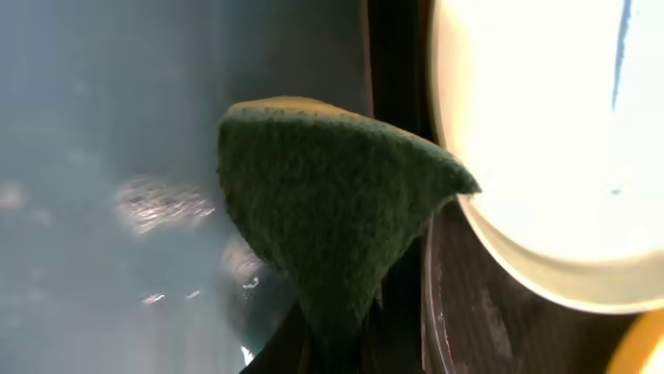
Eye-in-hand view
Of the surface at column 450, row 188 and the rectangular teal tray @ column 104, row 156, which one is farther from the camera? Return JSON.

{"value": "rectangular teal tray @ column 104, row 156"}

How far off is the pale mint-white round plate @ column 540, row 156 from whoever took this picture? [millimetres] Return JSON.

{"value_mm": 124}

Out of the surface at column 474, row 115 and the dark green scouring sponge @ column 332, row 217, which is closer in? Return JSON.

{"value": "dark green scouring sponge @ column 332, row 217"}

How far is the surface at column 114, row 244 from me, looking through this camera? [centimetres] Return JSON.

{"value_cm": 13.0}

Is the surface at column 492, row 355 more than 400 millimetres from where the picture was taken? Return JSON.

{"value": false}

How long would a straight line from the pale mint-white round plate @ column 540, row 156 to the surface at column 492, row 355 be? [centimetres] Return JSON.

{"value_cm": 8.8}

